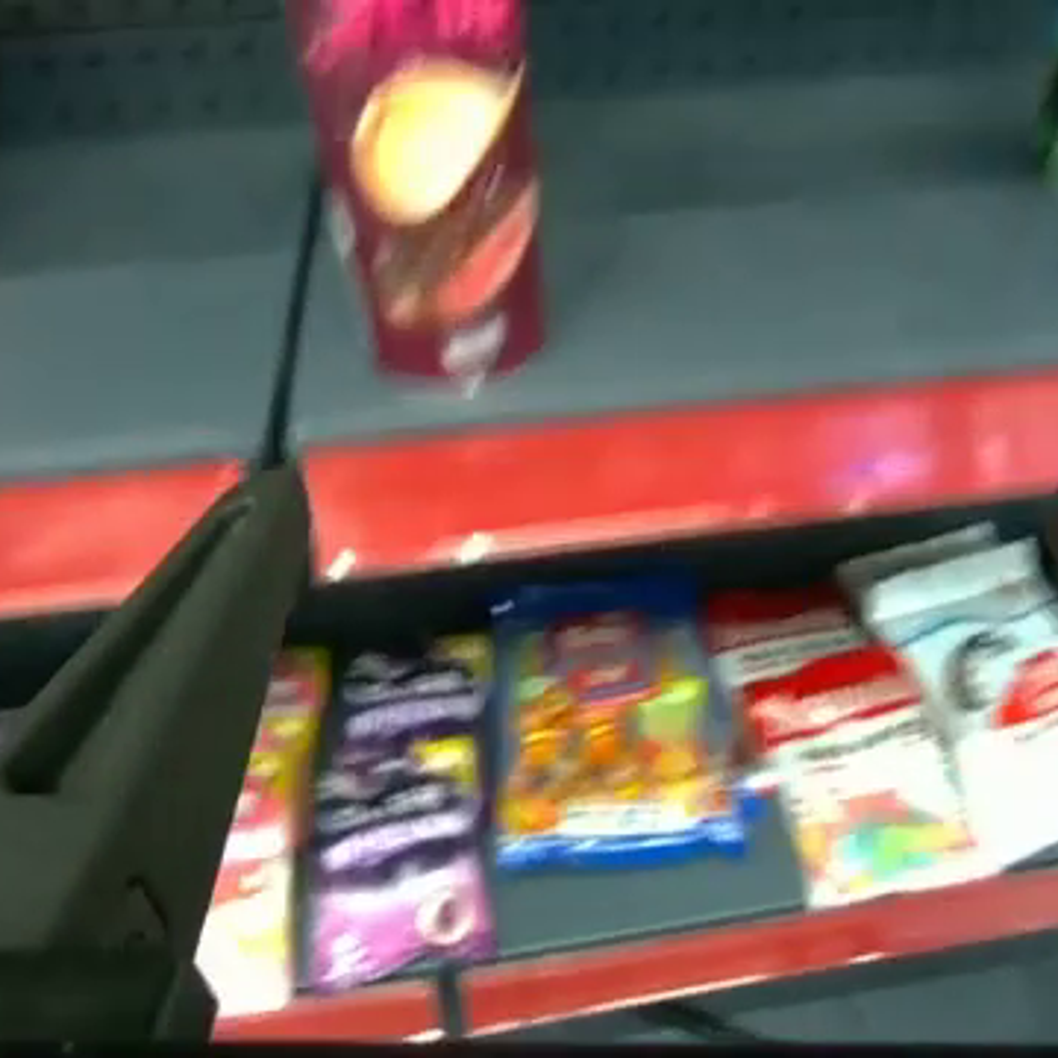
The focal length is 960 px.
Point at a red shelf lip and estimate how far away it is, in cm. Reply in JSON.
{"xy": [480, 495], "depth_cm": 30.1}
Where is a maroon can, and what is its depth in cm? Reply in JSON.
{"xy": [415, 63], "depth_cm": 24.8}
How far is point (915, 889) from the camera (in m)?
0.599
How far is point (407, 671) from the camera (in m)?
0.709
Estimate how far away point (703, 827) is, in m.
0.603
